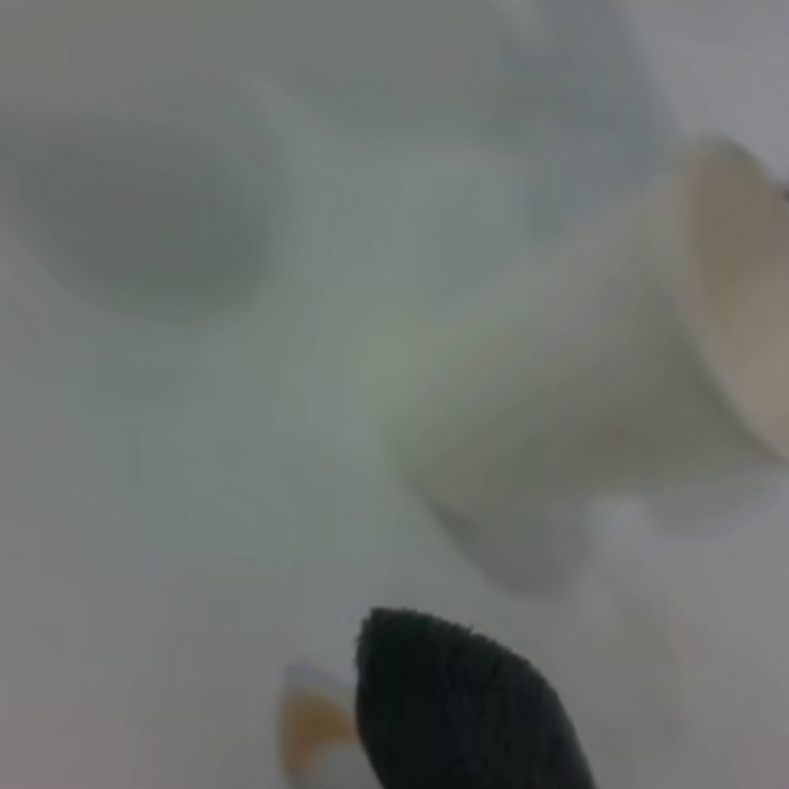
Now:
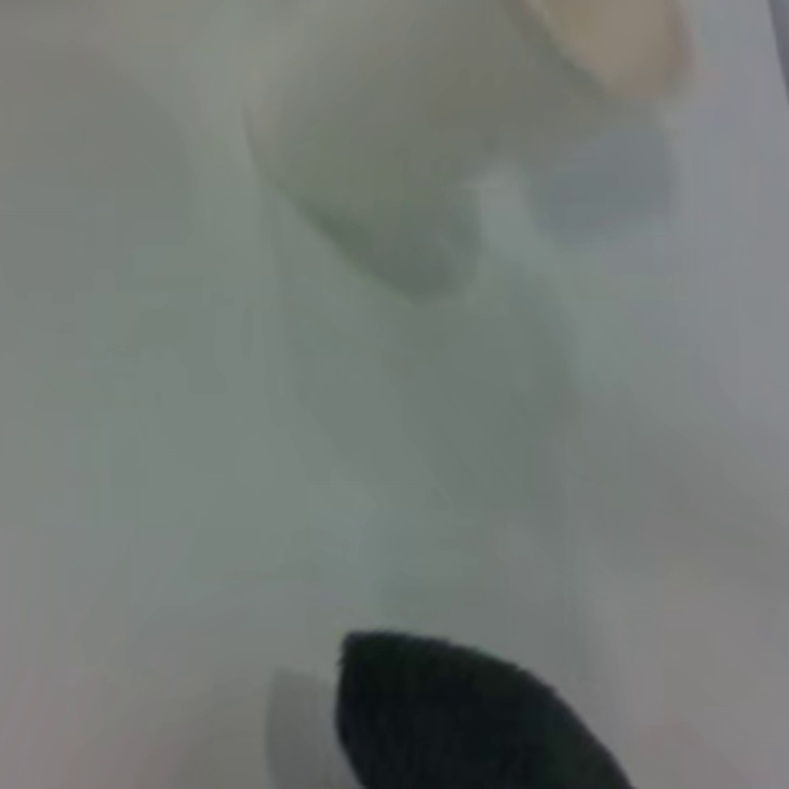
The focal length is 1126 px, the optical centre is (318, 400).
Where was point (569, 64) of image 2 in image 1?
[758, 441]
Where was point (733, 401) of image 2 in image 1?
out of view
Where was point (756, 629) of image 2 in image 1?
out of view
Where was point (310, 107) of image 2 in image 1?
[467, 423]
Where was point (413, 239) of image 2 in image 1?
[542, 534]
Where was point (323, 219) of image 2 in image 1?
[459, 517]
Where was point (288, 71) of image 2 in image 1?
[446, 385]
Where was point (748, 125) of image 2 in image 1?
out of view
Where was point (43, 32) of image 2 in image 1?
[215, 339]
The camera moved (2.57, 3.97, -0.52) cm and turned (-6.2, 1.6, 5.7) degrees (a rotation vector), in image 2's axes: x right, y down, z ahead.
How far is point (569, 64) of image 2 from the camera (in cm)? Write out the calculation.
Match in image 1: (758, 441)
Lens distortion: small
Corrected for the turn = (758, 441) rotated by (6.2, -1.6, -5.7) degrees = (720, 277)
Shift in y = 277 − 64 = 213 px
Pixels from centre = 277 − 400 = -123 px
Depth = (focal length × move down − pixels from centre × move ahead) ÷ shift = (1126 × 3.97 − (-123) × (-0.52)) ÷ 213 = (4470.22 − 63.96) ÷ 213 = 4406.26 ÷ 213 = 20.7 cm
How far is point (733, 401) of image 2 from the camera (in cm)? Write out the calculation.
Match in image 1: out of view, so can't triangulate
Depth by eye ≈ 40.2 cm
